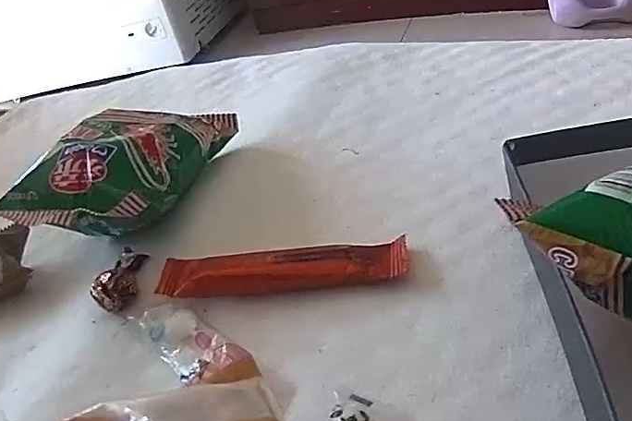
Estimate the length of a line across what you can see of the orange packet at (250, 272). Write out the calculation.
Physical span: about 12.4 cm
Edge pixels: (159, 282), (409, 256)
Apparent span = sqrt((409 - 159)^2 + (282 - 256)^2) = 251 px
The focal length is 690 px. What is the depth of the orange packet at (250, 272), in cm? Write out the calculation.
Depth = focal length * physical span / apparent span = 690 * 12.4 / 251 = 34.1 cm
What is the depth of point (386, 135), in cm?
41.7
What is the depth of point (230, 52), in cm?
201.7
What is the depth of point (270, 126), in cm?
47.0
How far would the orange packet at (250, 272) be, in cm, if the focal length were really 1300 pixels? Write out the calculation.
Depth = focal length * physical span / apparent span = 1300 * 12.4 / 251 = 64.2 cm
